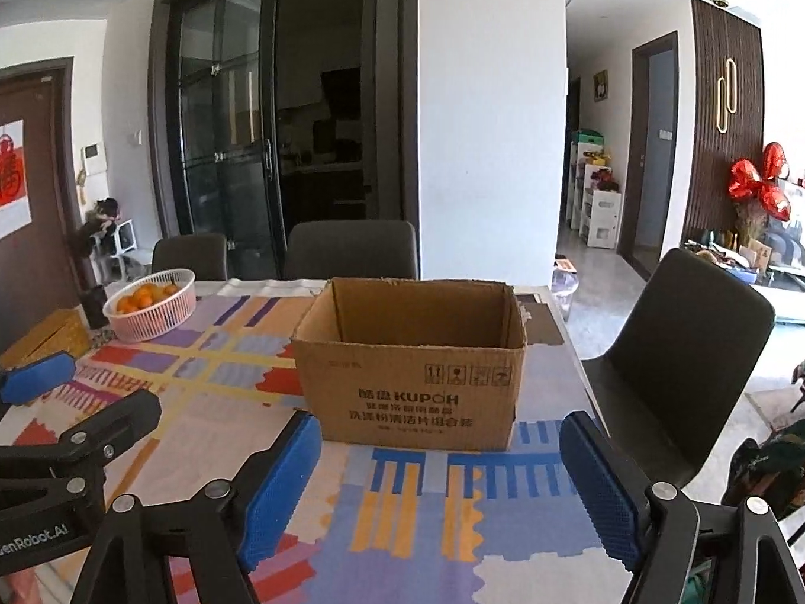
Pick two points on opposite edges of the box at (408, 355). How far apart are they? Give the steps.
Actual size ≈ 20.4 cm
Edges: (406, 446), (410, 281)
Apparent size = √((410 - 406)² + (446 - 281)²) = 165 px
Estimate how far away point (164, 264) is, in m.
0.925
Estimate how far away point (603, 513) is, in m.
0.083
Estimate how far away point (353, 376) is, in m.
0.356
